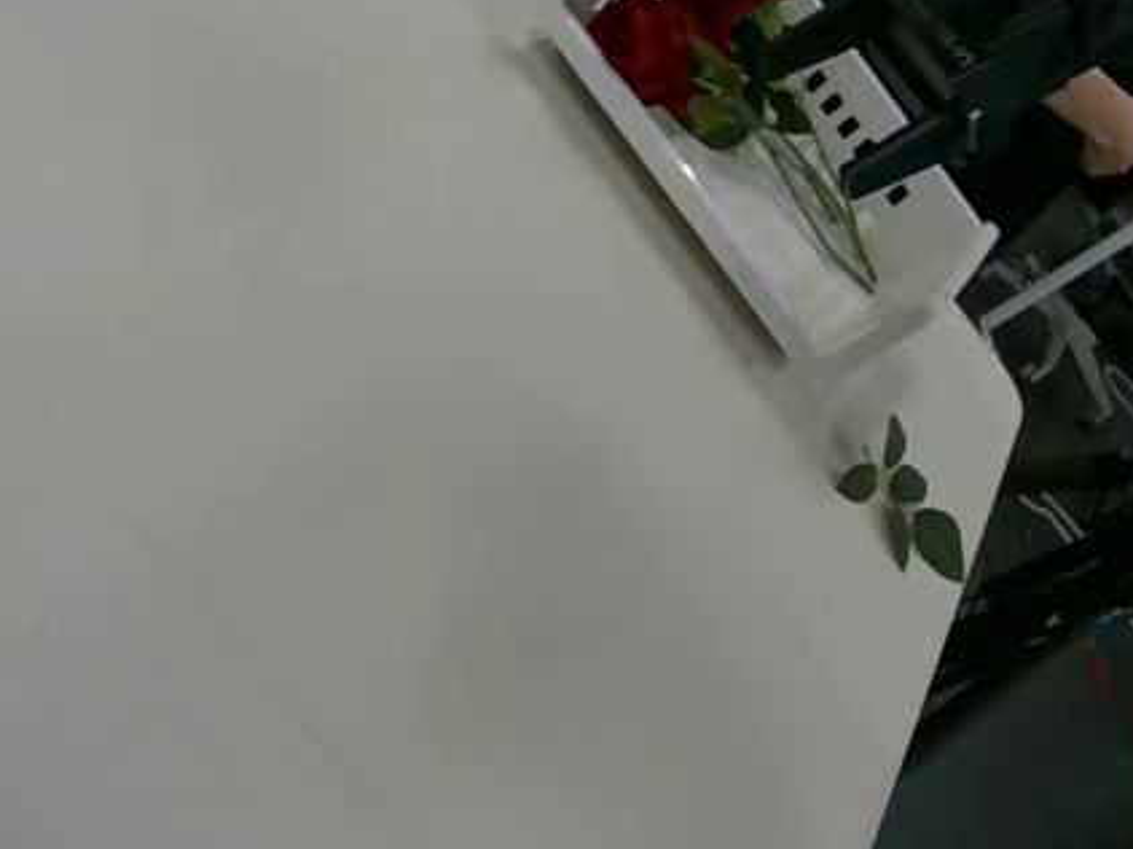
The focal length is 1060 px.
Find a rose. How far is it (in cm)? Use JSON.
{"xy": [645, 41], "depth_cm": 74.4}
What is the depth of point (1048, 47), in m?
0.50
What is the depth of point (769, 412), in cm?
75.4
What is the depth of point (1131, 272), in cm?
341.6
